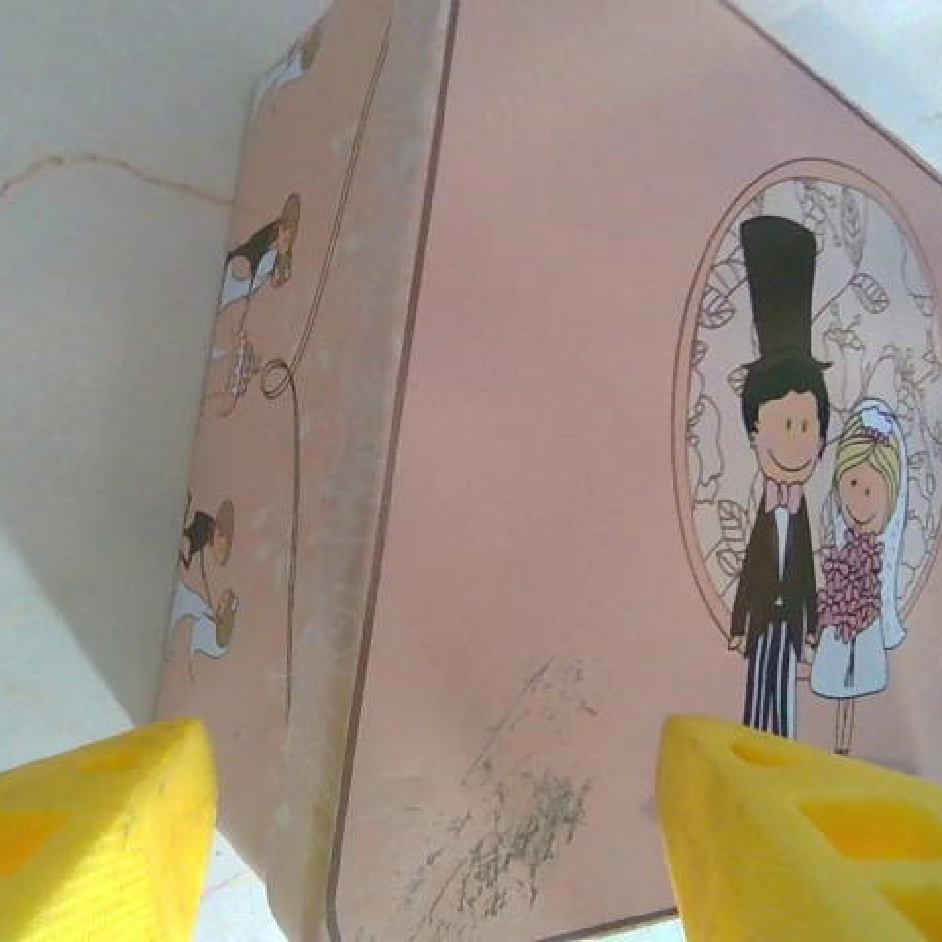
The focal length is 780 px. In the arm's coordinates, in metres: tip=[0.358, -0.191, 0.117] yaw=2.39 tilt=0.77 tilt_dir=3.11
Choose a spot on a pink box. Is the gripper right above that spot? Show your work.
Pink box: pixel (623, 413)
Going straight down, the gripper lands at: (368, 727)
Gap right in the image ≈ 0.050 m
Gap up in the image ≈ 0.045 m
Image right, in the arm's axes = (cos(yaw), sin(yaw)) = (cos(2.39), sin(2.39)) = (-0.731, 0.683)
Image up, in the arm's axes = (-sin(yaw), cos(yaw)) = (-0.683, -0.731)
Move = gap right · image right + gap up · image up = 0.050 · (-0.731, 0.683) + 0.045 · (-0.683, -0.731) = (-0.067, 0.001) m
Goal = tip + move = (0.358, -0.191) + (-0.067, 0.001) = (0.291, -0.190) m
Distance to move = √((-0.067)² + 0.001²) = 0.067 m
Lined up (within 0.02 m)? 0.067 ≥ 0.02, so no
